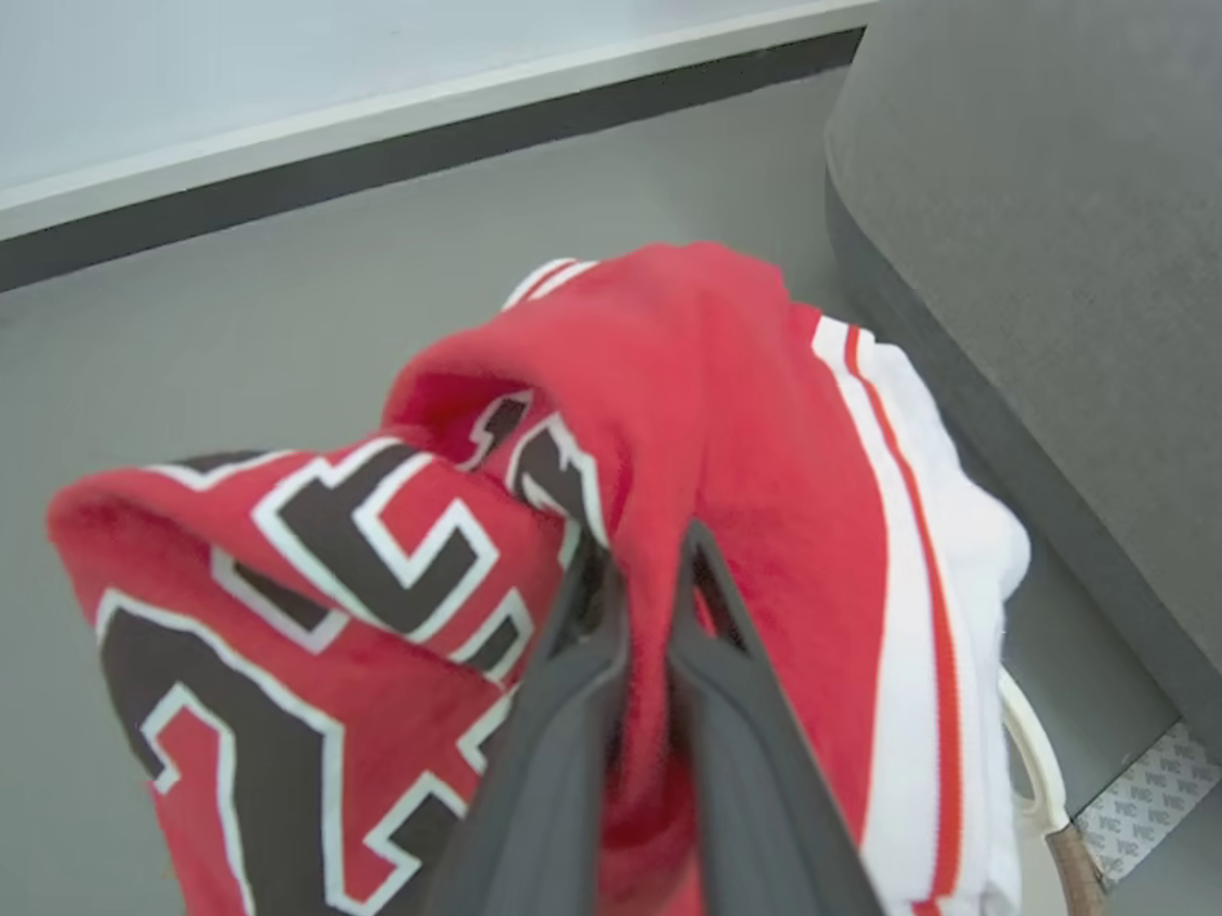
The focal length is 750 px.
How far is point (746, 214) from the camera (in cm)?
62.3
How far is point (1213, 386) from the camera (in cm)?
32.3
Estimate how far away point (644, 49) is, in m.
0.593
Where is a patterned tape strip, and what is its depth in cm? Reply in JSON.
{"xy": [1145, 803], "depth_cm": 45.2}
